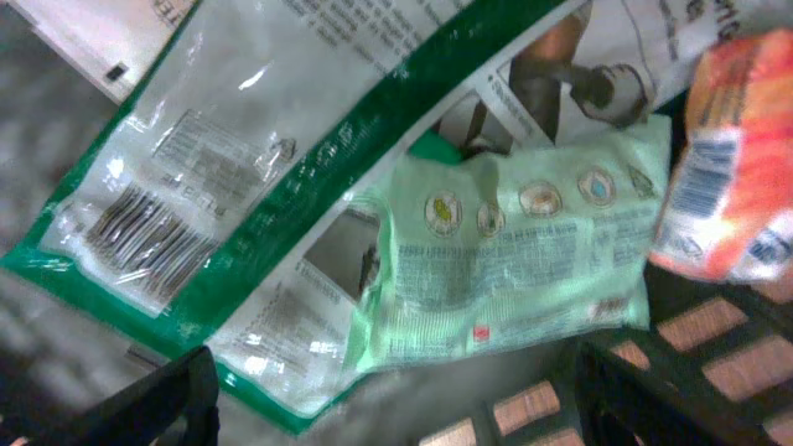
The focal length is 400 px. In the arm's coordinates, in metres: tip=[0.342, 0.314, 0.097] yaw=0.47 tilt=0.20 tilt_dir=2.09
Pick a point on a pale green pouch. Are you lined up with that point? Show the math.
Pale green pouch: pixel (516, 233)
Spot straight below the gripper: (395, 322)
Offset right in the image ≈ 0.036 m
Offset up in the image ≈ 0.024 m
Image right, in the arm's axes = (cos(yaw), sin(yaw)) = (cos(0.47), sin(0.47)) = (0.892, 0.453)
Image up, in the arm's axes = (-sin(yaw), cos(yaw)) = (-0.453, 0.892)
Move = offset right × image right + offset up × image up = 0.036 × (0.892, 0.453) + 0.024 × (-0.453, 0.892) = (0.021, 0.038) m
New position = tip + move = (0.342, 0.314) + (0.021, 0.038) = (0.363, 0.352) m
Distance to move = √(0.021² + 0.038²) = 0.043 m
Lined up (within 0.02 m)? 0.043 ≥ 0.02, so no
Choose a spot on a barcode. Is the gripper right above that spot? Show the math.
Barcode: pixel (144, 243)
Spot straight below the gripper: (395, 322)
Offset right in the image ≈ -0.089 m
Offset up in the image ≈ 0.014 m
Image right, in the arm's axes = (cos(yaw), sin(yaw)) = (cos(0.47), sin(0.47)) = (0.892, 0.453)
Image up, in the arm's axes = (-sin(yaw), cos(yaw)) = (-0.453, 0.892)
Move = offset right × image right + offset up × image up = -0.089 × (0.892, 0.453) + 0.014 × (-0.453, 0.892) = (-0.086, -0.028) m
New position = tip + move = (0.342, 0.314) + (-0.086, -0.028) = (0.256, 0.286) m
Distance to move = √((-0.086)² + (-0.028)²) = 0.090 m
Lined up (within 0.02 m)? 0.090 ≥ 0.02, so no
